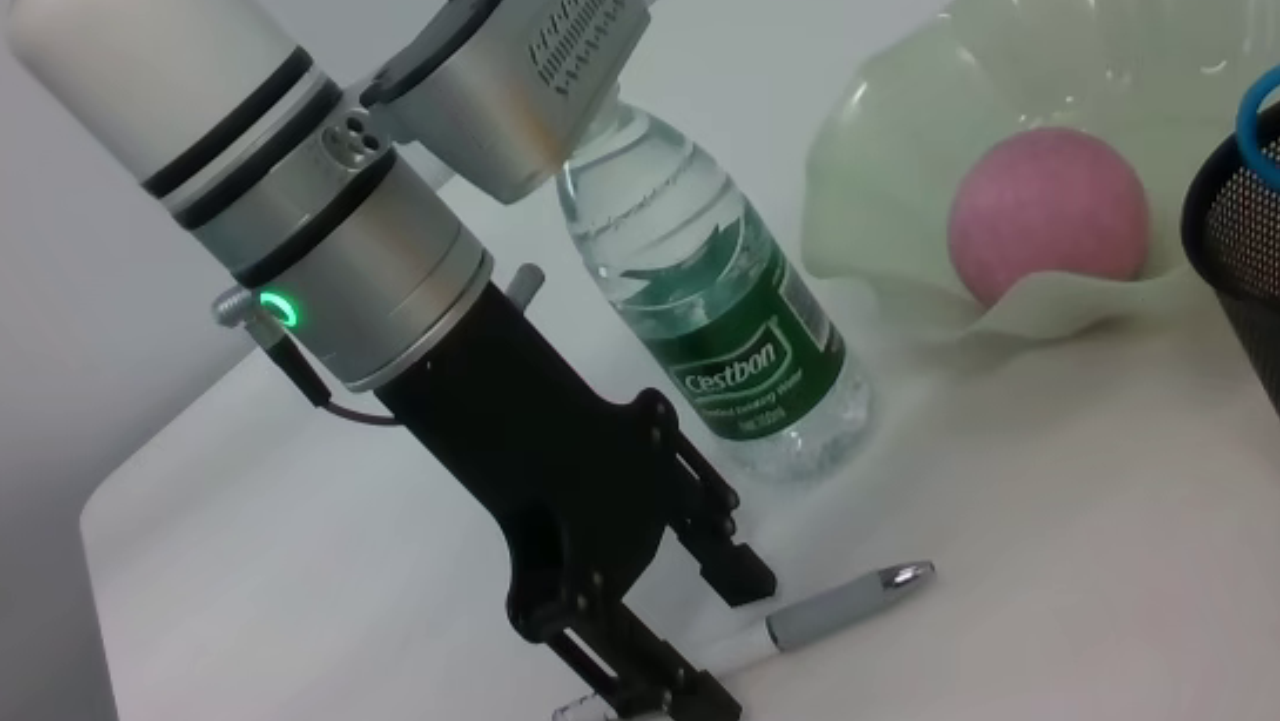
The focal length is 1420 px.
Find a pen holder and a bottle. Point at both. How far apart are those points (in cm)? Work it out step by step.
Pen holder: at (1255, 240), depth ≈ 36.1 cm
Bottle: at (677, 247), depth ≈ 46.7 cm
Gap in the image plane ≈ 13.9 cm
Depth gap = 46.7 − 36.1 = 10.6 cm
Straight-line distance = √(gap in the image plane² + depth gap²) = √(13.9² + 10.6²) = 17.5 cm
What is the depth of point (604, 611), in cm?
40.0
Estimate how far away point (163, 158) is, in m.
0.38
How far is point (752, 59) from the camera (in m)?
0.80
